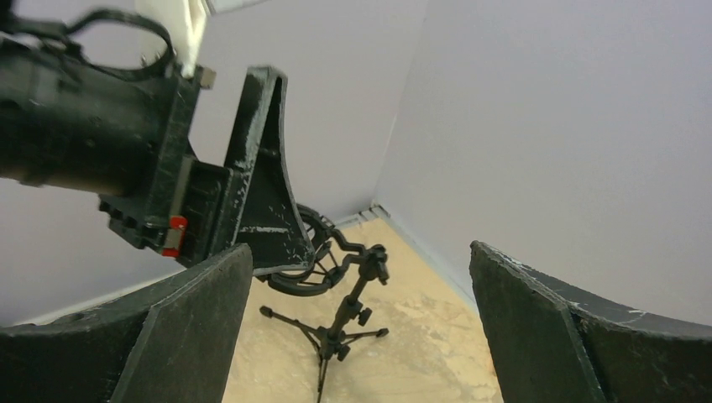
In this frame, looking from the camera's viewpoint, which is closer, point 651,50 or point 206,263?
point 206,263

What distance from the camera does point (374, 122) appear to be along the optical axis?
70.3cm

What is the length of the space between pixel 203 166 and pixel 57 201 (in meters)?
0.42

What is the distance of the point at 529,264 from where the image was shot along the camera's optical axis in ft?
1.87

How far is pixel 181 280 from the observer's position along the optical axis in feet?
0.33

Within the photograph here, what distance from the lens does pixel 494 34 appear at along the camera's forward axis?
0.52m

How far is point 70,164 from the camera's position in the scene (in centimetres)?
14.9

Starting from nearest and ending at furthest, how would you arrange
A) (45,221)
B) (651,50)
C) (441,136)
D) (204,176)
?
(204,176) → (651,50) → (45,221) → (441,136)

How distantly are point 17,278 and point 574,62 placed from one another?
2.569ft

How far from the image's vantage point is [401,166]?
0.76m

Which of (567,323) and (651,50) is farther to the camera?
(651,50)

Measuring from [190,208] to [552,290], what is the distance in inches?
6.23

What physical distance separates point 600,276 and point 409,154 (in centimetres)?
38.6

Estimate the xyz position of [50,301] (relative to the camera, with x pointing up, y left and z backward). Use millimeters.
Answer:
(-141, 462, -533)

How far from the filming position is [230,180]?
0.16m

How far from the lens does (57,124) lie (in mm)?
141

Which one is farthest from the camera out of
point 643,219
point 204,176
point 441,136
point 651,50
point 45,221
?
point 441,136

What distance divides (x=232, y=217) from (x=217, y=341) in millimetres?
62

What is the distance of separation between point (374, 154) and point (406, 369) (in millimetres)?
418

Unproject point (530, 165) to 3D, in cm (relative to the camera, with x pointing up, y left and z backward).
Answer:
(6.0, -24.4, -53.0)

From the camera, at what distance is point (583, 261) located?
50.1cm

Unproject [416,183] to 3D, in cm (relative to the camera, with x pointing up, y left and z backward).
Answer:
(4.6, -10.7, -73.3)

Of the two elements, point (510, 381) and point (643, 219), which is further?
point (643, 219)
